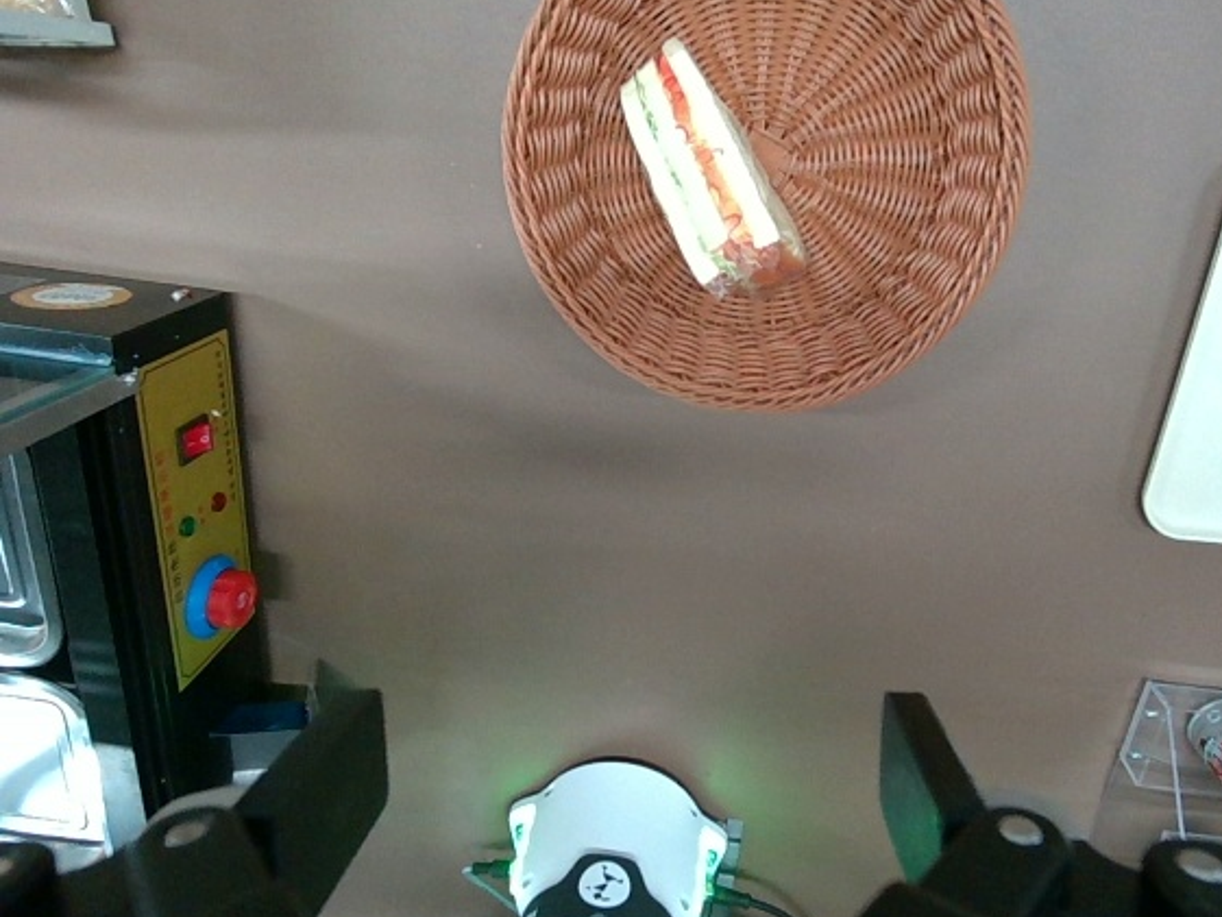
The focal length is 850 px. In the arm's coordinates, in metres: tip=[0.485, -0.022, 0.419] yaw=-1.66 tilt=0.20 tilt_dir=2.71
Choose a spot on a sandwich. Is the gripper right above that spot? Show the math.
Sandwich: pixel (711, 170)
Spot straight below the gripper: (722, 295)
Error right in the picture ≈ -0.002 m
Error up in the picture ≈ 0.081 m
Picture right, in the arm's axes = (cos(yaw), sin(yaw)) = (cos(-1.66), sin(-1.66)) = (-0.089, -0.996)
Picture up, in the arm's axes = (-sin(yaw), cos(yaw)) = (0.996, -0.089)
Move = error right × picture right + error up × picture up = -0.002 × (-0.089, -0.996) + 0.081 × (0.996, -0.089) = (0.081, -0.005) m
New position = tip + move = (0.485, -0.022) + (0.081, -0.005) = (0.566, -0.027) m
Length of the move = √(0.081² + (-0.005)²) = 0.081 m
Lined up (within 0.02 m)? 0.081 ≥ 0.02, so no
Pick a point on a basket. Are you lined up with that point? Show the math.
Basket: pixel (770, 142)
Spot straight below the gripper: (722, 295)
Error right in the picture ≈ 0.029 m
Error up in the picture ≈ 0.093 m
Picture right, in the arm's axes = (cos(yaw), sin(yaw)) = (cos(-1.66), sin(-1.66)) = (-0.089, -0.996)
Picture up, in the arm's axes = (-sin(yaw), cos(yaw)) = (0.996, -0.089)
Move = error right × picture right + error up × picture up = 0.029 × (-0.089, -0.996) + 0.093 × (0.996, -0.089) = (0.090, -0.037) m
New position = tip + move = (0.485, -0.022) + (0.090, -0.037) = (0.575, -0.059) m
Length of the move = √(0.090² + (-0.037)²) = 0.097 m
Lined up (within 0.02 m)? 0.097 ≥ 0.02, so no
